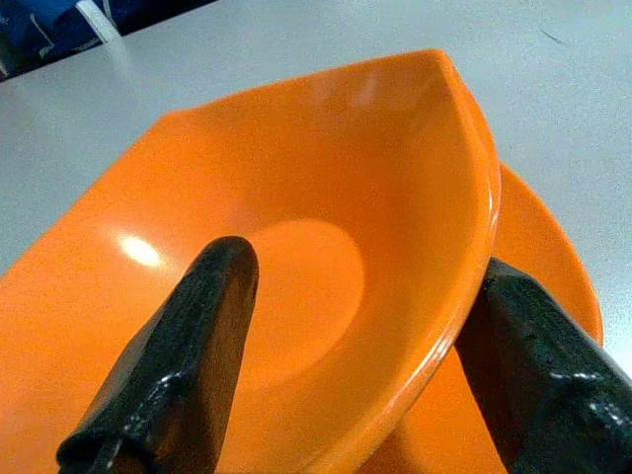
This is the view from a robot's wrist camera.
A straight line from the orange plate at (x=549, y=251) to the orange bowl at (x=296, y=257) would be 9.5 centimeters long.
The nearer to the camera, of the orange bowl at (x=296, y=257) and the orange plate at (x=549, y=251), is the orange plate.
Comparing pixel (x=43, y=252) and pixel (x=563, y=356), the smaller distance from the camera belongs to pixel (x=563, y=356).
The distance separating pixel (x=563, y=356) and pixel (x=527, y=281) is roughly 1.6 centimeters.
The depth of pixel (x=87, y=203) is 19.0 centimeters.
Measured from the camera, pixel (x=527, y=281) is 7.4 centimeters away.
